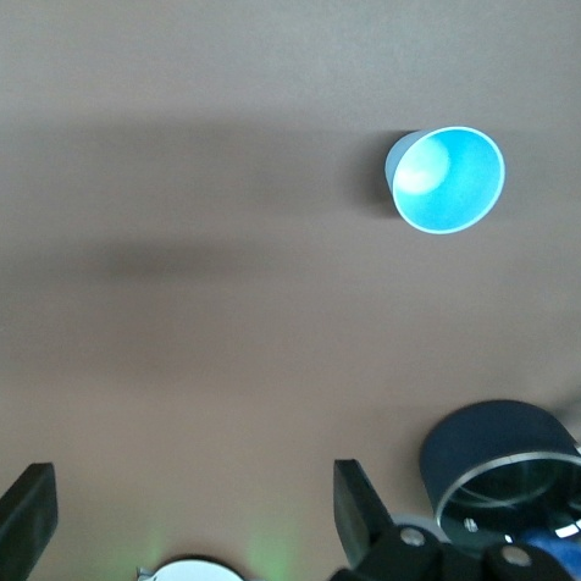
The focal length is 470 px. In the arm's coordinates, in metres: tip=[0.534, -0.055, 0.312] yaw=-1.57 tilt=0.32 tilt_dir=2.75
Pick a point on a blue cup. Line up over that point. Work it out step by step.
Blue cup: at (442, 171)
Going straight down, the gripper lands at: (254, 226)
Gap right in the image ≈ 0.163 m
Gap up in the image ≈ 0.055 m
Image right, in the arm's axes = (cos(yaw), sin(yaw)) = (cos(-1.57), sin(-1.57)) = (0.001, -1.000)
Image up, in the arm's axes = (-sin(yaw), cos(yaw)) = (1.000, 0.001)
Move = gap right * image right + gap up * image up = 0.163 * (0.001, -1.000) + 0.055 * (1.000, 0.001) = (0.055, -0.163) m
Target = tip + move = (0.534, -0.055) + (0.055, -0.163) = (0.589, -0.218) m
Length of the move = sqrt(0.055^2 + (-0.163)^2) = 0.172 m
Lined up to begin with (within 0.02 m)? 0.172 >= 0.02, so no
